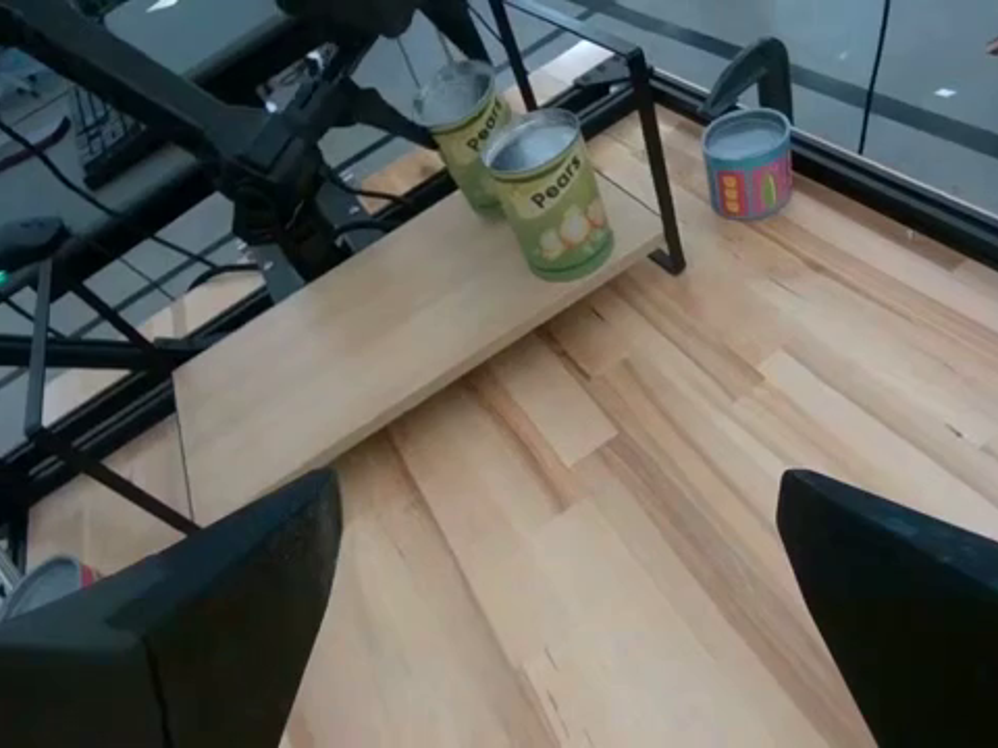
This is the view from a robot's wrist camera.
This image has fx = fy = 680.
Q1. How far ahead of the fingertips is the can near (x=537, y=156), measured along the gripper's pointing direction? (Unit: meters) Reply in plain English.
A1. That'd be 0.357 m.

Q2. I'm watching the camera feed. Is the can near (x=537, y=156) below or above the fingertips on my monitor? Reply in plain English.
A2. In the 2D image, the can near (x=537, y=156) is above the fingertips.

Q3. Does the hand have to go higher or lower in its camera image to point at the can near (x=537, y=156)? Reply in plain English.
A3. It's up.

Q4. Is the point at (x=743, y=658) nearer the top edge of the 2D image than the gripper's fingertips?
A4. No.

